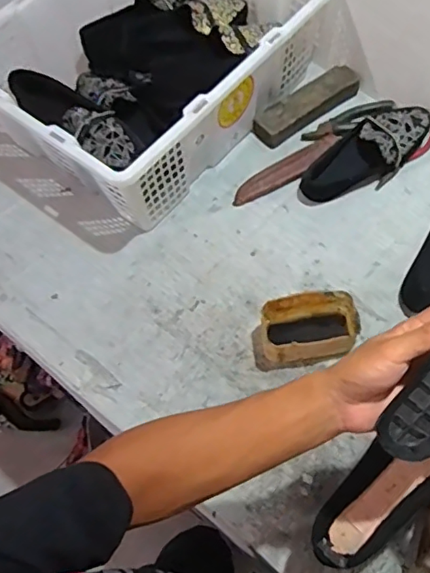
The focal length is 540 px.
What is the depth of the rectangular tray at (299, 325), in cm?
72.6
